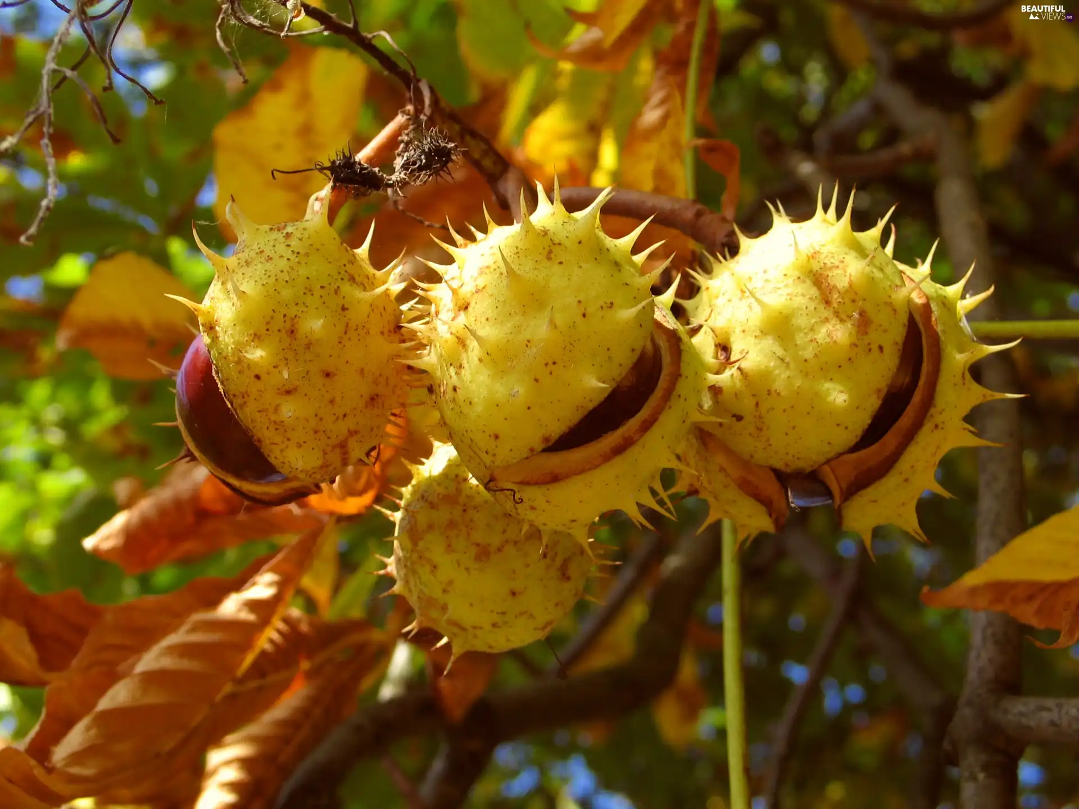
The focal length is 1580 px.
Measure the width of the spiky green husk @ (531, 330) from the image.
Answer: 4.7 cm
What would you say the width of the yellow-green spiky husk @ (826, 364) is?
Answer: 5.5 cm
